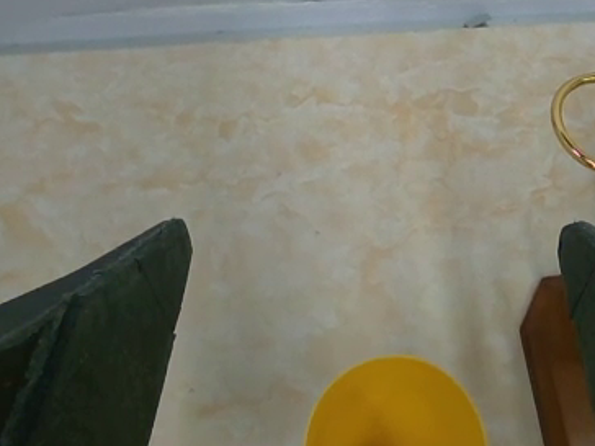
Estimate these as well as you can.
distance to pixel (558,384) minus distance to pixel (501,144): -0.082 m
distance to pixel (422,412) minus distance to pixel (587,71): -0.209 m
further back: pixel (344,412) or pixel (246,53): pixel (246,53)
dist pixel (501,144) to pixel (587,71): 0.118 m
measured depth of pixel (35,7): 0.564 m
